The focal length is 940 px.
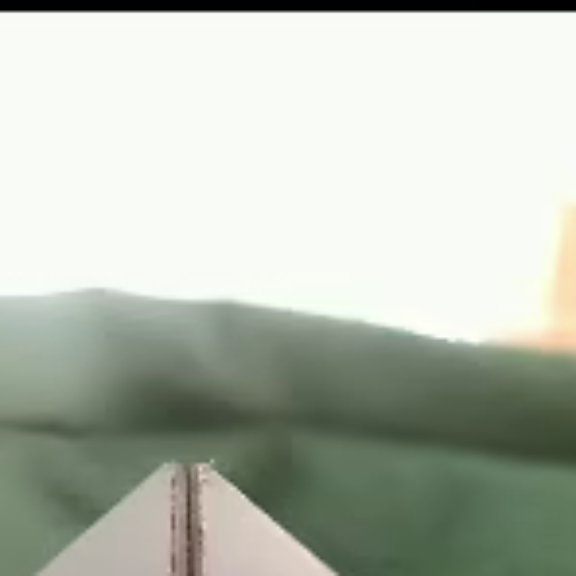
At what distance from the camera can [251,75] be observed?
0.393 metres

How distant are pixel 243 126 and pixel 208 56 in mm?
37

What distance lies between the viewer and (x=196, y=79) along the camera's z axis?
0.364 metres

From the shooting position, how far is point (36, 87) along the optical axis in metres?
0.297

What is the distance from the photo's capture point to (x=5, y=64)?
0.284m

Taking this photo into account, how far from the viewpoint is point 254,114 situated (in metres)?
0.399

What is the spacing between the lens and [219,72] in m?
0.376

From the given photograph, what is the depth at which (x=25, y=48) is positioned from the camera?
11.39 inches

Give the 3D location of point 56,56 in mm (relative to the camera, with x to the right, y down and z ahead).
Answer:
(-75, -75, 302)

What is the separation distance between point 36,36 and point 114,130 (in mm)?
48

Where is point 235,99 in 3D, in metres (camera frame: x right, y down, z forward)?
(-0.022, -0.077, 0.387)

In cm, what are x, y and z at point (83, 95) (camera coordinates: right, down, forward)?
(-6.9, -6.5, 31.5)

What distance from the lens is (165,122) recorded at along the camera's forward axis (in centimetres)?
35.4

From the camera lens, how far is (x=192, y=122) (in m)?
0.367
